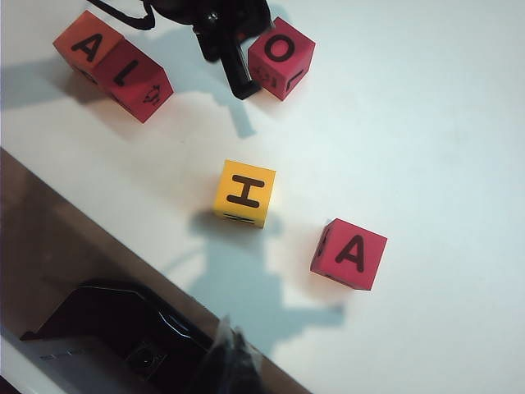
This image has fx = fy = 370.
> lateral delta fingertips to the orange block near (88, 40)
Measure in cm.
left: 18.2 centimeters
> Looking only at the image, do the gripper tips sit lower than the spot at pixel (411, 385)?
no
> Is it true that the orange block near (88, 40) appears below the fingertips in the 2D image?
no
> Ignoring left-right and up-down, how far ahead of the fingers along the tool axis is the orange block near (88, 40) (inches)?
13.6 inches
